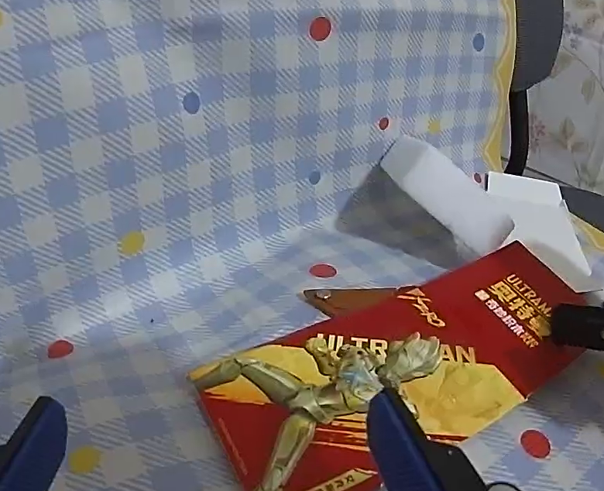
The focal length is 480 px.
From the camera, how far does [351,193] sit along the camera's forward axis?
0.336 meters

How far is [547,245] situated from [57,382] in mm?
331

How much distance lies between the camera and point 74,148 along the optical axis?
19.9cm

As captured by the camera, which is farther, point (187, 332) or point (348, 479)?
point (187, 332)

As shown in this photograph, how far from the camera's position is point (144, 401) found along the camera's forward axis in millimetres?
183

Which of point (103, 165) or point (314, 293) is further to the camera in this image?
point (314, 293)

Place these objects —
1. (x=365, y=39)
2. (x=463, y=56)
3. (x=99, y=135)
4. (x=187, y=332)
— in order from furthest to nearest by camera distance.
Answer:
1. (x=463, y=56)
2. (x=365, y=39)
3. (x=187, y=332)
4. (x=99, y=135)

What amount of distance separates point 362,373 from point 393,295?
54 mm

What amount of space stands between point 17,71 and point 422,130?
28.0 centimetres

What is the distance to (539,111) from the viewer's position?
0.533m

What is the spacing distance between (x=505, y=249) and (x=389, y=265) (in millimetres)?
71

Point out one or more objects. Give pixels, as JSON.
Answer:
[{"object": "flat red card packet", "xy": [380, 379]}]

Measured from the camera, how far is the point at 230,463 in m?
0.159

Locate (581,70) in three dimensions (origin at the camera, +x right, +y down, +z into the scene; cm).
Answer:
(34.3, -21.1, 47.6)

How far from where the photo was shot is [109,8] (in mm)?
186

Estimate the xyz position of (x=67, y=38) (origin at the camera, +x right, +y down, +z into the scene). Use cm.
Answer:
(-9.7, -9.3, 17.6)

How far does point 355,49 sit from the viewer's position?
281mm

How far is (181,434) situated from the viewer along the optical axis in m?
0.168
